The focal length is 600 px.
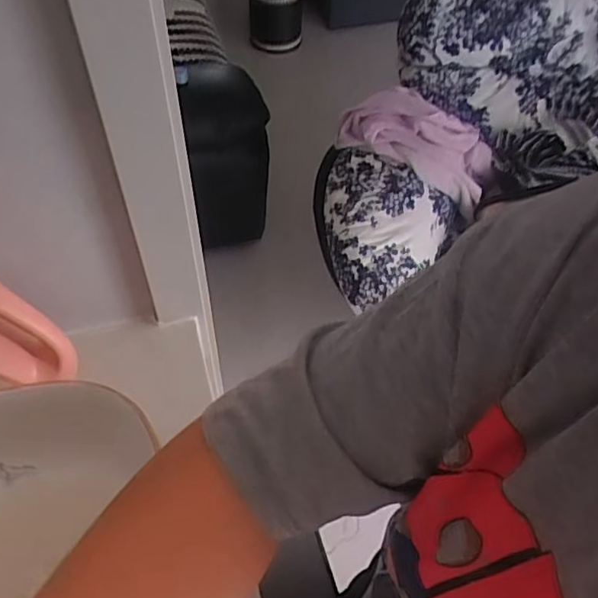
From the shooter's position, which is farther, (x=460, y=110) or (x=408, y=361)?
(x=460, y=110)

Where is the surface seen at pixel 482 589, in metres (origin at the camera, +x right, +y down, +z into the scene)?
(0.081, 0.128, 0.265)

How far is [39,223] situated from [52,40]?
0.639ft

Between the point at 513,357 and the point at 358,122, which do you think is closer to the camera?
the point at 513,357

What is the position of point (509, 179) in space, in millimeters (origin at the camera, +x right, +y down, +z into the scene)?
(487, -276, 1402)

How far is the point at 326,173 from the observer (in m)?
1.402

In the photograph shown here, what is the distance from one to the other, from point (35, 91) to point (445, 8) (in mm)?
1223

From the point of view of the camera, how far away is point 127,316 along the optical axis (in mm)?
622

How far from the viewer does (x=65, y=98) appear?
41.4cm

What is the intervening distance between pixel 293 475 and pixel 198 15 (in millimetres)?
2313

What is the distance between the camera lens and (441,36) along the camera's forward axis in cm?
139.7

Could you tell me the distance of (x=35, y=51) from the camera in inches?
14.89

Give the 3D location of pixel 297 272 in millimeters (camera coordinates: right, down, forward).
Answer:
(-3, -75, 1732)

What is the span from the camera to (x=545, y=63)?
1457 mm

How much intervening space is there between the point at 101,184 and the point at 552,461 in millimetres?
406

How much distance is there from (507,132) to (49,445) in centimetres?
133.9

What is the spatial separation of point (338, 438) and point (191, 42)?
2217 millimetres

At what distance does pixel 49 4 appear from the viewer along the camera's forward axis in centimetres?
36.0

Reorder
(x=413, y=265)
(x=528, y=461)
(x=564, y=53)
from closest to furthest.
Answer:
1. (x=528, y=461)
2. (x=413, y=265)
3. (x=564, y=53)

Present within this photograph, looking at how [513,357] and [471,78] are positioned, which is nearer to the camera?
[513,357]

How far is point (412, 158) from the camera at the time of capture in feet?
4.330

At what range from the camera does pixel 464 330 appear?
263 millimetres

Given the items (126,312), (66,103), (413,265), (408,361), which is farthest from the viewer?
(413,265)
